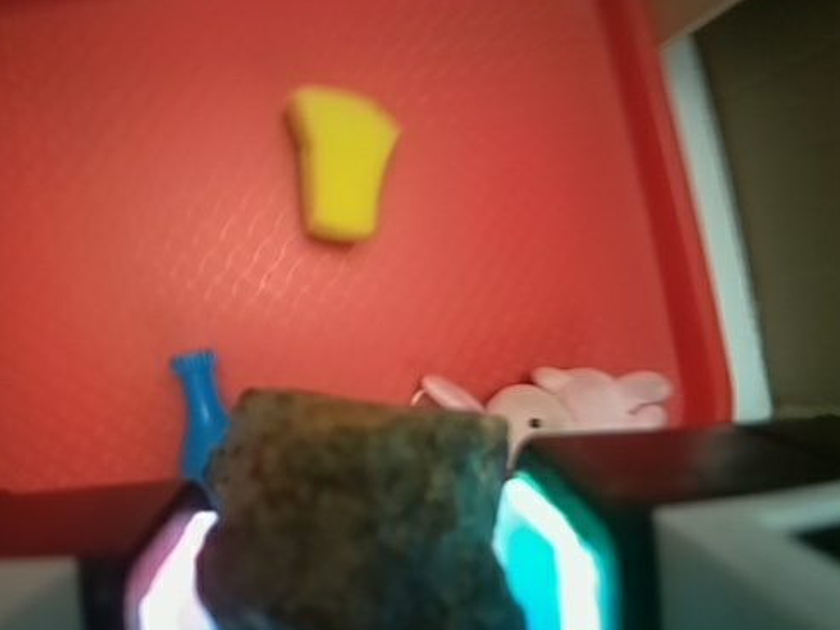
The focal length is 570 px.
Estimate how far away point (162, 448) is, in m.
0.23
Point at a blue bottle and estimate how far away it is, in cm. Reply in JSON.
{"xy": [208, 419], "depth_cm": 21.8}
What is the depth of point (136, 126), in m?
0.23
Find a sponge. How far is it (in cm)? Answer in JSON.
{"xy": [345, 133], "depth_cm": 23.3}
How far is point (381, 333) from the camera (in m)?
0.25
